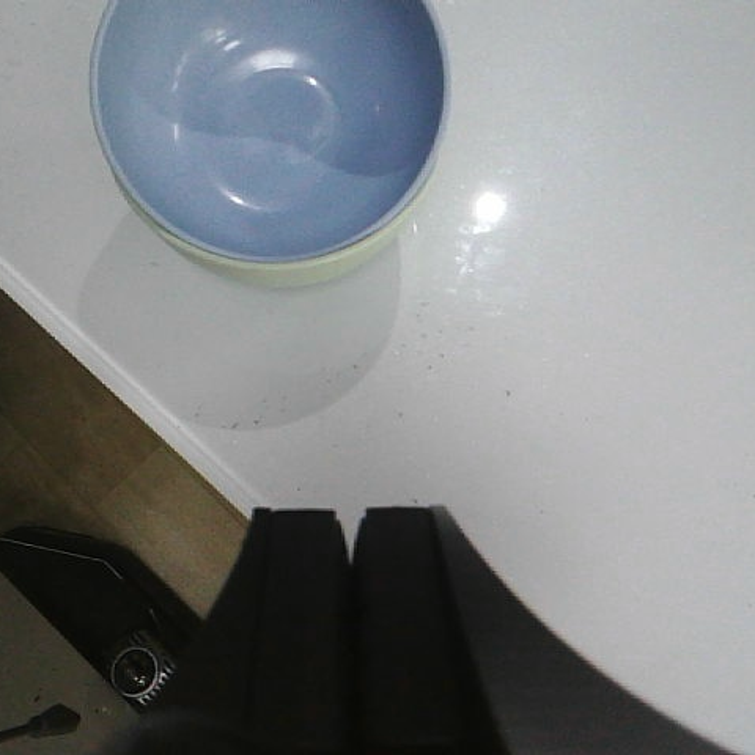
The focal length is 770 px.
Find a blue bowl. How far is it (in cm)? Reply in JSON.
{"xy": [266, 118], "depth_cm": 35.0}
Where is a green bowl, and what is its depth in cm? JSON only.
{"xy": [296, 268], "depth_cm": 28.9}
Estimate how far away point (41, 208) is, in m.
0.36
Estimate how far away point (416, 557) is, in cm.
10.3
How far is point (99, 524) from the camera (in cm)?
108.9
